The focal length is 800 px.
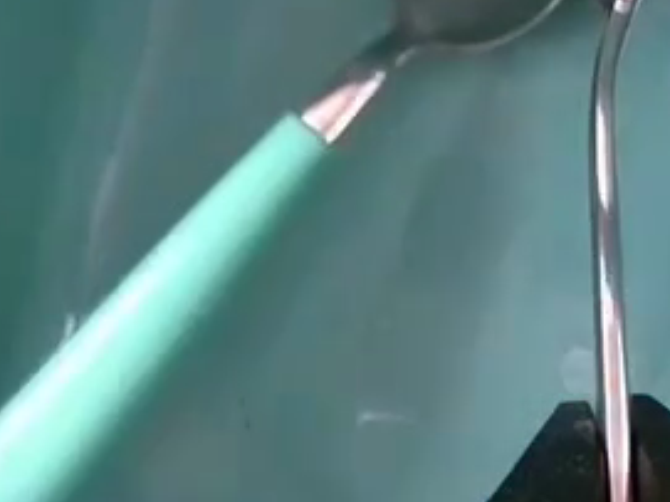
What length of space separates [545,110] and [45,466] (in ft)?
0.365

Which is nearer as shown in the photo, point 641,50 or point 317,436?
point 641,50

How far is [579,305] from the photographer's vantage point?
166 millimetres

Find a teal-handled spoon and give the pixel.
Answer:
[194, 263]

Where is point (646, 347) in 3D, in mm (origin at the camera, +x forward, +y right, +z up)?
(162, 66, -21)

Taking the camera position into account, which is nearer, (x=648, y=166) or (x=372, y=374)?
(x=648, y=166)

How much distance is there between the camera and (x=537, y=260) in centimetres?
16.8

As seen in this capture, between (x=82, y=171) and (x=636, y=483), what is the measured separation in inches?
6.28

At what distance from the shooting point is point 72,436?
0.144 m

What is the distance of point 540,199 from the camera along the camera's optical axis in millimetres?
165

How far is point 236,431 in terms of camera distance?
0.668 ft

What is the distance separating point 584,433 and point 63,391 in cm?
9.3

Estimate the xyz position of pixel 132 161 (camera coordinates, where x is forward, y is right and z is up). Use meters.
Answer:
(0.198, -0.044, 0.020)

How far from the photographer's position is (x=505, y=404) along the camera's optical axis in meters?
0.176

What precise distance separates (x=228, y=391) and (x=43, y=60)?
85 mm

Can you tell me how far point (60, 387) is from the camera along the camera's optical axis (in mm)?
146

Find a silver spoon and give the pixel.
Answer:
[606,134]

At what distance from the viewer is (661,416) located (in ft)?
0.295
